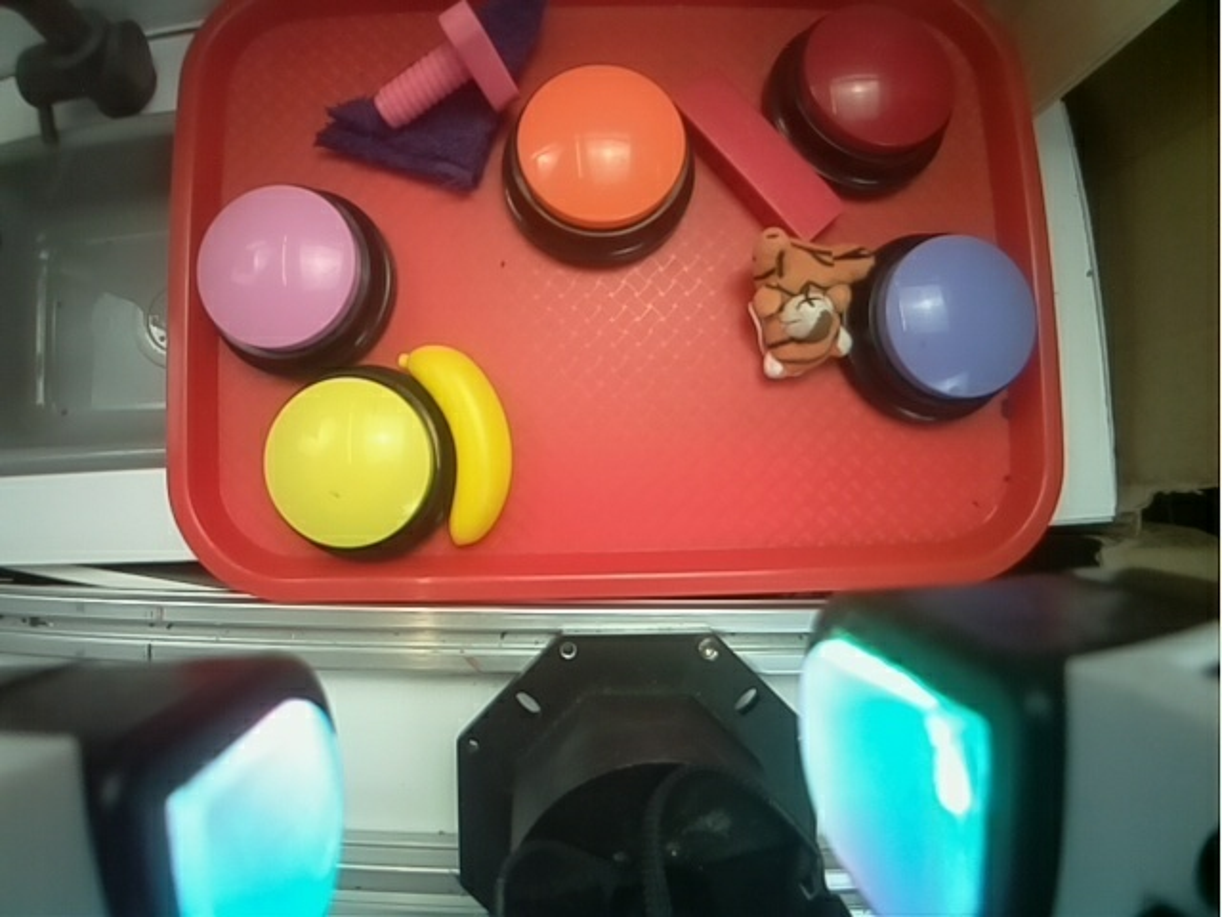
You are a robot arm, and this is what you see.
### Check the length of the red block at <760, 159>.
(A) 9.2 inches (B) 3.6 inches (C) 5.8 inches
(B) 3.6 inches

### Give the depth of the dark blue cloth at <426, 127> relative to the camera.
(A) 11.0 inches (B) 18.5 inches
(A) 11.0 inches

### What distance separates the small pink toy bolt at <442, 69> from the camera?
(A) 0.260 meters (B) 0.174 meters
(A) 0.260 meters

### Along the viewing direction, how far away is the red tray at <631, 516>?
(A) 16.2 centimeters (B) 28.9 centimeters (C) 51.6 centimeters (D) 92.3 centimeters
(B) 28.9 centimeters

